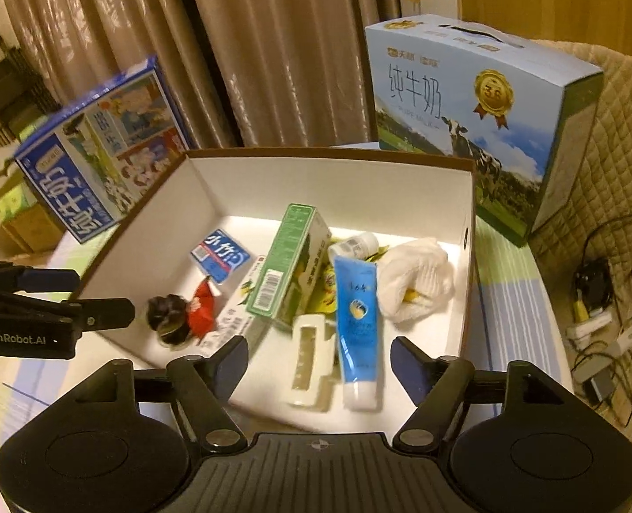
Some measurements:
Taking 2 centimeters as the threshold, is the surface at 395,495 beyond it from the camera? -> Yes.
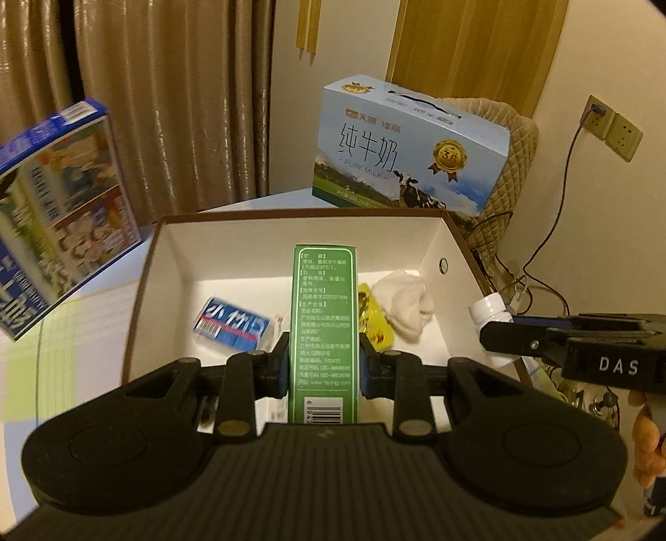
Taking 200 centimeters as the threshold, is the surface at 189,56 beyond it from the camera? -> No.
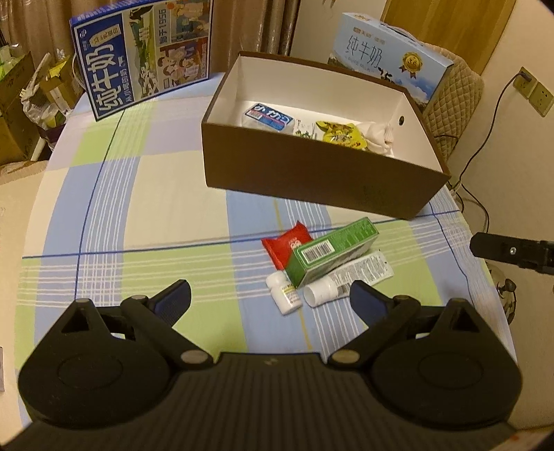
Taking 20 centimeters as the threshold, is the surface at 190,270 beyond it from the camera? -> Yes.
